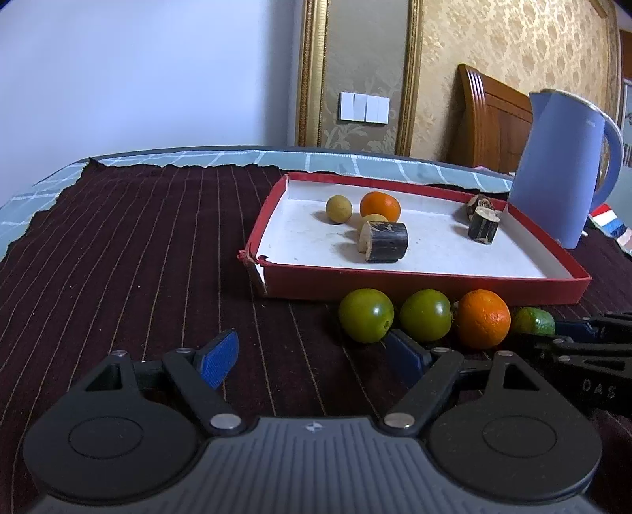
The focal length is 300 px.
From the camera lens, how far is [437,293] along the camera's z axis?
7.12 inches

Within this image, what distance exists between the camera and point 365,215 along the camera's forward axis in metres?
0.297

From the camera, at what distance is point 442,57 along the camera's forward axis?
834 millimetres

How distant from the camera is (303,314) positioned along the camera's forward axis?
198mm

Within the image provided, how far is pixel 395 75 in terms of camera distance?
2.626 feet

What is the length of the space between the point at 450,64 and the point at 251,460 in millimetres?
1261

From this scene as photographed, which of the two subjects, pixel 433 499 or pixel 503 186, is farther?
pixel 503 186

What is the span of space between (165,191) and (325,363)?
337mm

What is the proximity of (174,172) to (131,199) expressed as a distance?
114 millimetres

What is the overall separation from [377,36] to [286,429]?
1.017m

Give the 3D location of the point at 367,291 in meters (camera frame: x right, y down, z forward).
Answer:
(0.033, 0.018, 0.178)

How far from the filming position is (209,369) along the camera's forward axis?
0.102 m

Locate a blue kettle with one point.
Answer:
[560,166]

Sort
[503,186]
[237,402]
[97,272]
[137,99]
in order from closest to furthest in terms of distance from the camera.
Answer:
[237,402] < [97,272] < [503,186] < [137,99]

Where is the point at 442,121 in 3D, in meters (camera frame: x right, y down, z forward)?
(0.511, -0.554, 0.988)

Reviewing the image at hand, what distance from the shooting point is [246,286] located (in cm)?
22.0

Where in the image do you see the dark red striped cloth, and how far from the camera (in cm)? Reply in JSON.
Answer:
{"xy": [138, 257], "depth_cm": 24.0}

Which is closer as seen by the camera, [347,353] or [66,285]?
[347,353]

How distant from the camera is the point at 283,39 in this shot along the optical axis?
2.364ft

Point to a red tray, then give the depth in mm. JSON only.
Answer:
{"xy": [414, 282], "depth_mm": 188}
